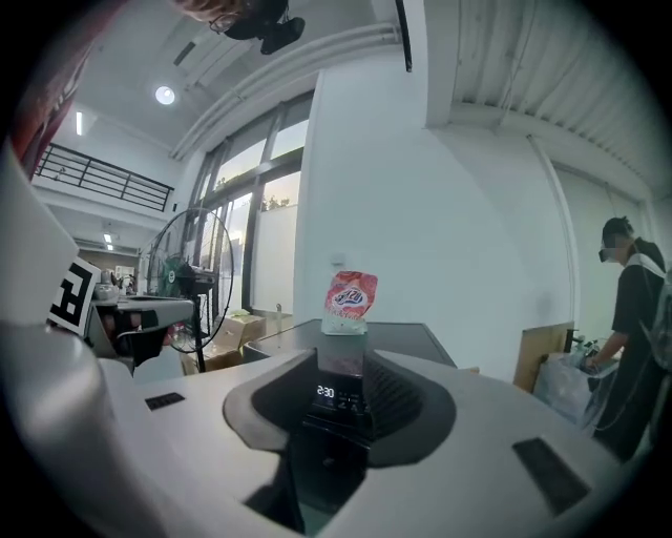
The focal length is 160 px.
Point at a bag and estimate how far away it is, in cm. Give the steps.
Position in the image: (351, 294)
Opposite edges: (325, 299), (369, 308)
Size in pixels = √((369 - 325)² + (308 - 299)²) = 45 px
Actual size ≈ 18.3 cm
Distance from the camera = focal length × actual size / size in pixels = 160 × 18.3 / 45 = 65.1 cm
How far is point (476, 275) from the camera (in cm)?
87.3
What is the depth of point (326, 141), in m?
1.353
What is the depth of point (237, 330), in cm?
132.0
